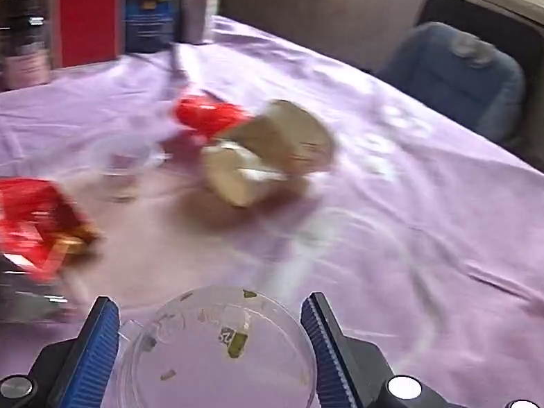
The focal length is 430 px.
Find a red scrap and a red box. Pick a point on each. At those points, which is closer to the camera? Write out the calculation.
Red scrap: at (204, 114), depth ≈ 37.2 cm
Red box: at (86, 14), depth ≈ 52.8 cm
Comparison: 37.2 < 52.8
Closer: red scrap
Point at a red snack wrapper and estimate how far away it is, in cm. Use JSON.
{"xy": [17, 232], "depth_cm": 20.8}
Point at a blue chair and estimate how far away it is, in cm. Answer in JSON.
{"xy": [461, 80], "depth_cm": 97.4}
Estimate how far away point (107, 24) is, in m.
0.552
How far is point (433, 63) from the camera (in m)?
1.040
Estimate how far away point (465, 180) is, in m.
0.367
